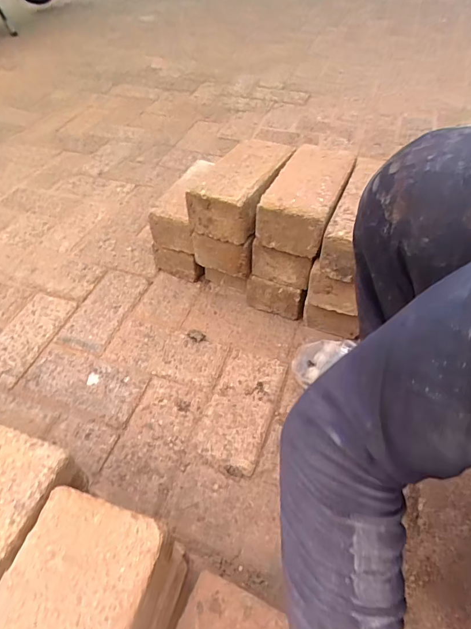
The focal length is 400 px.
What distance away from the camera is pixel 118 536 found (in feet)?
1.020

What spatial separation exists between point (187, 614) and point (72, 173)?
1.097 m

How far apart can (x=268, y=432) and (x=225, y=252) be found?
0.985ft

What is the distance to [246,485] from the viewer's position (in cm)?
56.9

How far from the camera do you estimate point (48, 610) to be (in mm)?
281

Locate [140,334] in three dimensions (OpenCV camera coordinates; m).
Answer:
(-0.177, 0.036, 0.747)

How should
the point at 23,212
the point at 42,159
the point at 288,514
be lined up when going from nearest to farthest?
the point at 288,514 → the point at 23,212 → the point at 42,159

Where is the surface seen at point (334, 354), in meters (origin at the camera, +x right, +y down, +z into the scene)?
(0.158, 0.063, 0.646)

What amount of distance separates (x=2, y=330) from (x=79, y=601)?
0.604 metres

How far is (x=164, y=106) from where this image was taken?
4.594 feet

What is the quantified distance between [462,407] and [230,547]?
43.2 cm

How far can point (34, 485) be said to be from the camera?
33.3cm

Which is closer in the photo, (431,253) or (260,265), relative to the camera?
(431,253)

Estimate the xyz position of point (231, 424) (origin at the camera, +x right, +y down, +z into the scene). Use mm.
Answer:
(-7, 170, 628)

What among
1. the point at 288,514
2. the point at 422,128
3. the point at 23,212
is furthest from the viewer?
the point at 422,128

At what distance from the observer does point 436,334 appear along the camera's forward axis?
193 mm

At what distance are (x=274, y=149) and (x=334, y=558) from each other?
63.6 cm

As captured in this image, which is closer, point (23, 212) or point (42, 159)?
point (23, 212)

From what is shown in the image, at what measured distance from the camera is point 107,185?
1.086 metres

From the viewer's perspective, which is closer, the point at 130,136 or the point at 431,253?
the point at 431,253

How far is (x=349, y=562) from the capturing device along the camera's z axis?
0.225 m

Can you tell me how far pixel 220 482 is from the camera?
570 mm

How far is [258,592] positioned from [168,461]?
0.659 feet
